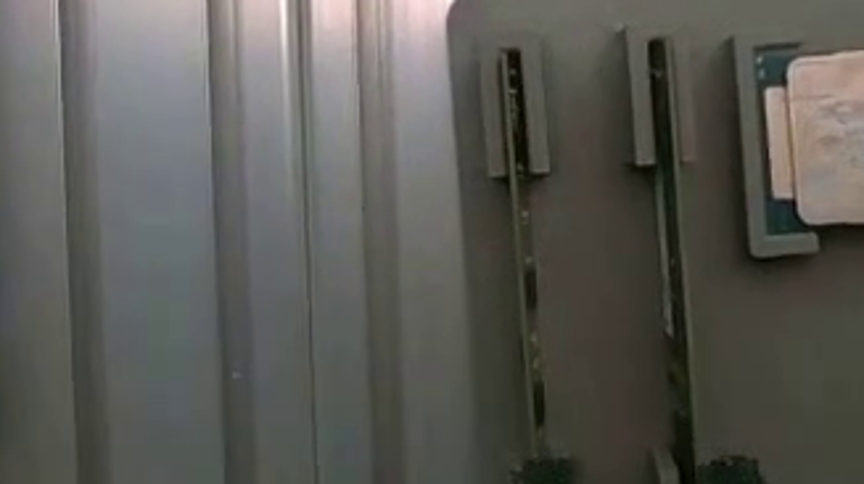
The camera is 28 cm above the tabletop.
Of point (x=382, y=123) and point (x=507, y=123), point (x=382, y=123) is lower.
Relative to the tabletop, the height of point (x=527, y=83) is 3 cm.
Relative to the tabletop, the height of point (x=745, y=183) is 2 cm.
